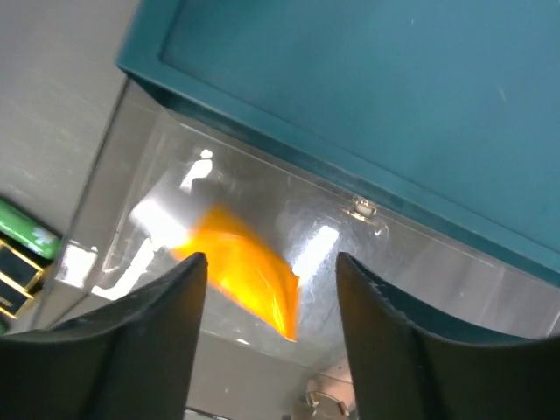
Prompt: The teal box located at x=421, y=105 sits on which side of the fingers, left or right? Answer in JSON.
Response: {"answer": "right"}

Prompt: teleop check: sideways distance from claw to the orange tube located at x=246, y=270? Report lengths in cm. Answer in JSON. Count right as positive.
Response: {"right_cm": -1.7}

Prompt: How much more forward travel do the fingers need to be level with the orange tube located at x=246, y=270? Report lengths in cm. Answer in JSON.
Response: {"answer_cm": 2.9}

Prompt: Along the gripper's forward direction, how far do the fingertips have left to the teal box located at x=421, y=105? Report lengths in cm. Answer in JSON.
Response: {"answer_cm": 5.6}

